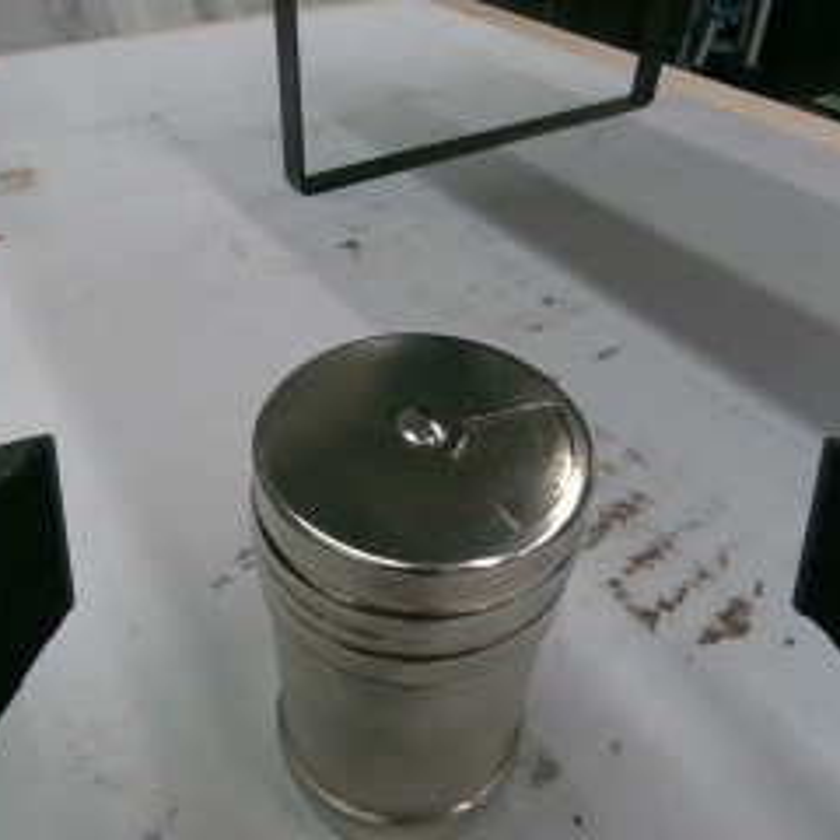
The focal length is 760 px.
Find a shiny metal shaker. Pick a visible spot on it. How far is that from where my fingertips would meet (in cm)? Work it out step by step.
Where the fingertips would meet: pixel (420, 476), depth ≈ 11.2 cm
Shiny metal shaker: pixel (418, 442), depth ≈ 8.8 cm
Ahead = object depth − fingertip depth = 8.8 − 11.2 = -2.4 cm
Right of the fingertips ≈ -0.2 cm
Down from the fingertips ≈ -0.6 cm
Distance = √(ahead² + right² + down²) = √((-2.4)² + (-0.2)² + (-0.6)²) = 2.5 cm
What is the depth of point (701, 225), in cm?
29.5
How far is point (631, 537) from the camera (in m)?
0.179
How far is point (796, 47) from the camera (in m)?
2.005
